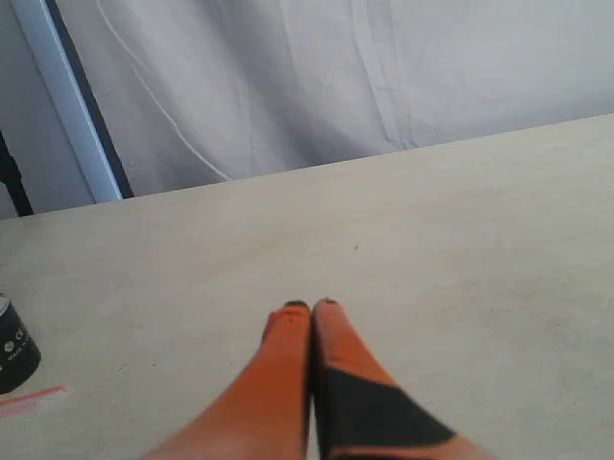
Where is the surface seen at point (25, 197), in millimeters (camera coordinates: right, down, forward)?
(-464, -18, 791)

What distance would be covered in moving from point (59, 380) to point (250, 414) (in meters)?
0.39

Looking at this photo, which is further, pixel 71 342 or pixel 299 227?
pixel 299 227

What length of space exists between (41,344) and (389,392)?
0.45 m

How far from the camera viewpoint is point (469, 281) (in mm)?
428

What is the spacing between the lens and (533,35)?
694 millimetres

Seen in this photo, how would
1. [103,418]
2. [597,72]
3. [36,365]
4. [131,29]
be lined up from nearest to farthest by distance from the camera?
1. [103,418]
2. [36,365]
3. [131,29]
4. [597,72]

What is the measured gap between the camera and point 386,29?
0.67 m

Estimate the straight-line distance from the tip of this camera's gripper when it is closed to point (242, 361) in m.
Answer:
0.28

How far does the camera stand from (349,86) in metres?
0.71

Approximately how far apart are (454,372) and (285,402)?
305mm

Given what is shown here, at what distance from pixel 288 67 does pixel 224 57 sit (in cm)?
9.1

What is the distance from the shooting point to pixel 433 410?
0.32 metres

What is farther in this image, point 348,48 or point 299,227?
point 348,48

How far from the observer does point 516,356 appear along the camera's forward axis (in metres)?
0.35

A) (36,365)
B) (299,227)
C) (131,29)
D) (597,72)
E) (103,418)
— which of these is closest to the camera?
(103,418)

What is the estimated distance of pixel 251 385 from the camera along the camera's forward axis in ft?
0.26

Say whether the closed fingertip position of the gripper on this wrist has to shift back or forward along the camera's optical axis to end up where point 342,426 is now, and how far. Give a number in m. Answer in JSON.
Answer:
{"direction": "back", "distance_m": 0.054}

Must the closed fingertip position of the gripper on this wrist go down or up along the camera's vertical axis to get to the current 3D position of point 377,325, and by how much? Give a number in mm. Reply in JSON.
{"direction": "down", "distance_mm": 65}

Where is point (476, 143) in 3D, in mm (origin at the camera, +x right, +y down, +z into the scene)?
(255, -98, 709)

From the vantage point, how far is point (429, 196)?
58.0 cm

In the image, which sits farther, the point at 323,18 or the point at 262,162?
the point at 262,162

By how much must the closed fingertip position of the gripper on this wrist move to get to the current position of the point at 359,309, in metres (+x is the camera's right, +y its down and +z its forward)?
(0.046, 0.056, 0.297)

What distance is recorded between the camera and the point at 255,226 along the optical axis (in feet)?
1.88

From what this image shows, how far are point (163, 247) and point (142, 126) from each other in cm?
24.0

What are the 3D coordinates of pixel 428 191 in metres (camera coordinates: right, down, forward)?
(0.154, -0.022, 0.593)

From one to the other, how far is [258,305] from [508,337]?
0.21 m
